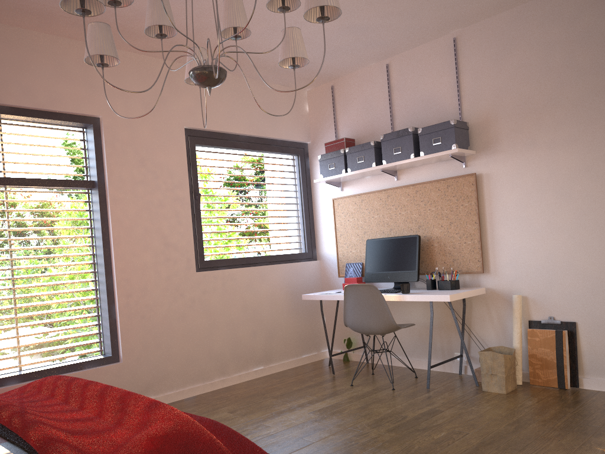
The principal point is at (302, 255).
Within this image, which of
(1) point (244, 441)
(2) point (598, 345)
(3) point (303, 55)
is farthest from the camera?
(2) point (598, 345)

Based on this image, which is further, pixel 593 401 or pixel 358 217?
pixel 358 217

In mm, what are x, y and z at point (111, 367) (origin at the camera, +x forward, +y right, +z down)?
(4047, -1479, 867)

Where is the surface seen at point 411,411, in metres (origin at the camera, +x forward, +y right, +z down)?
(3.62, 0.75, 1.08)

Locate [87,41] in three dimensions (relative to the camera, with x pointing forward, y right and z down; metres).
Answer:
(2.44, -1.00, -1.00)

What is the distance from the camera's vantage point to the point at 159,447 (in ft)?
5.56

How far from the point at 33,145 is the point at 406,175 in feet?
10.2

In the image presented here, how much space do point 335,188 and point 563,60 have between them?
2398mm

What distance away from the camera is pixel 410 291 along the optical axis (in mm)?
4527

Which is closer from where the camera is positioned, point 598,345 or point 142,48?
point 598,345

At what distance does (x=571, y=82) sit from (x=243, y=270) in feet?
10.2

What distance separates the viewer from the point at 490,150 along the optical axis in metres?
4.25

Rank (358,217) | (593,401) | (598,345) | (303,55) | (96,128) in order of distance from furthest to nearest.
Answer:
(358,217) > (96,128) > (598,345) > (593,401) > (303,55)

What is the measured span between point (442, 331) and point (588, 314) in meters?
1.22

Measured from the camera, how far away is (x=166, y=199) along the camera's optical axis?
4453 millimetres

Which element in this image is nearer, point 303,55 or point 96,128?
point 303,55

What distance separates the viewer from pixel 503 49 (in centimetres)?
412

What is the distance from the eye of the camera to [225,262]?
16.1 feet

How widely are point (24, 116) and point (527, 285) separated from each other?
3972 mm

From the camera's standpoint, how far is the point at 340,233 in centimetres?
541

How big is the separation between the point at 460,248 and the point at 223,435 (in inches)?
121

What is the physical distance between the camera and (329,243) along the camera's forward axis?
5596mm

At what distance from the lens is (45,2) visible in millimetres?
3396
